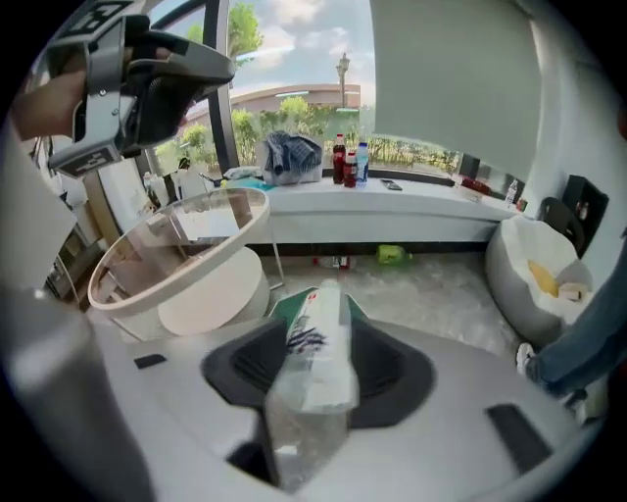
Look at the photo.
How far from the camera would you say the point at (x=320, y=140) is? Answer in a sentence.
From the lens, the point at (x=320, y=140) is about 65.0 cm away.
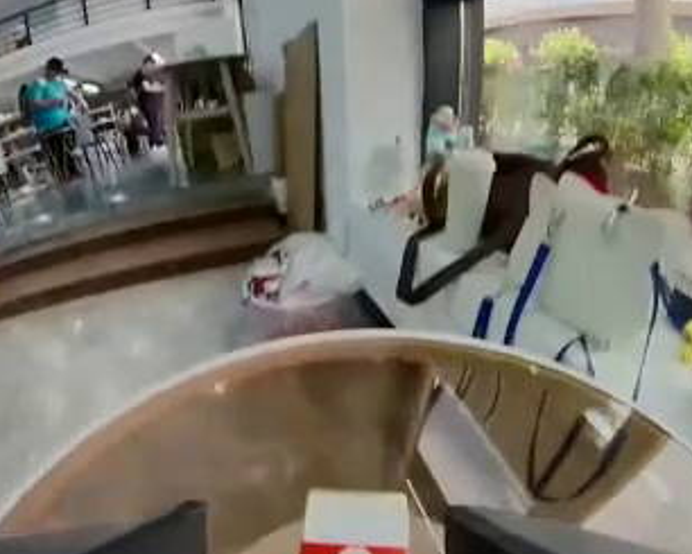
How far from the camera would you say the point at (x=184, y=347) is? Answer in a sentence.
From the lens, the point at (x=184, y=347) is about 109.3 cm away.
